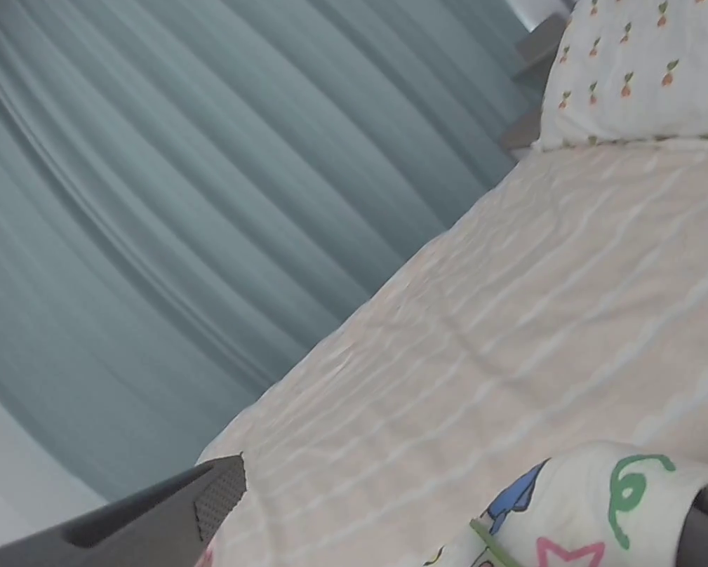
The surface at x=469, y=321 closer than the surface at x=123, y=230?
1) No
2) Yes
2
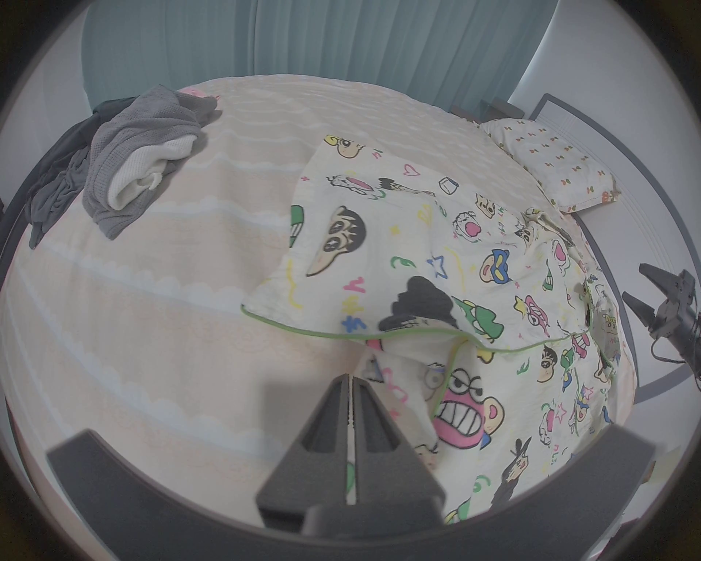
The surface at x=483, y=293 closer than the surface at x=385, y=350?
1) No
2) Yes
1
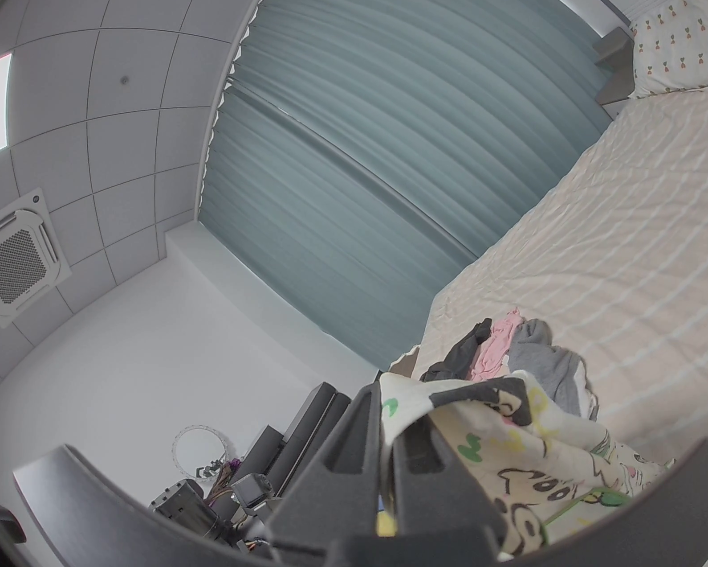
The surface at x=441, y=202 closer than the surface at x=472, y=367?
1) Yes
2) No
2
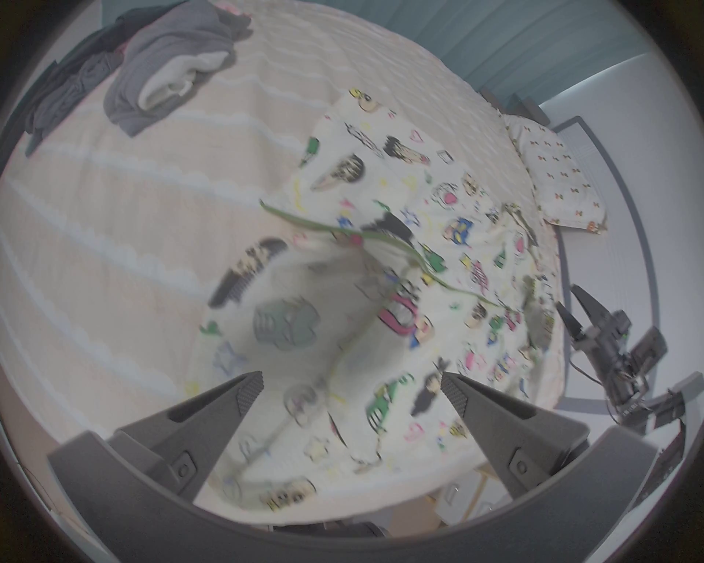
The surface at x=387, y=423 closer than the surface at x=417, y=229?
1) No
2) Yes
2
